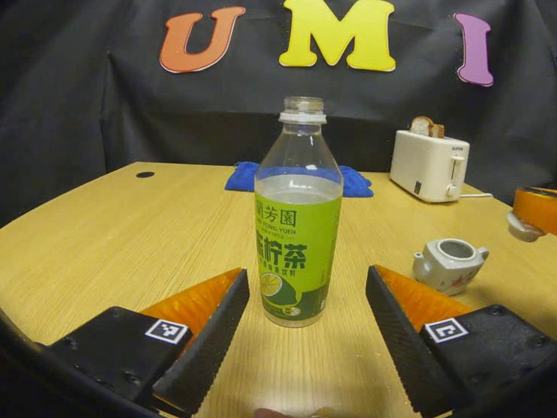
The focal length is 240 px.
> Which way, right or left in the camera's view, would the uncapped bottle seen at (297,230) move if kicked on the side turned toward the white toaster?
left
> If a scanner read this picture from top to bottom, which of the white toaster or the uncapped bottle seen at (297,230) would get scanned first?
the white toaster
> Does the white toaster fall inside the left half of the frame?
no
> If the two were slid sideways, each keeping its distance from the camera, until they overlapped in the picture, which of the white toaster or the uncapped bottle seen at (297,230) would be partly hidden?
the white toaster
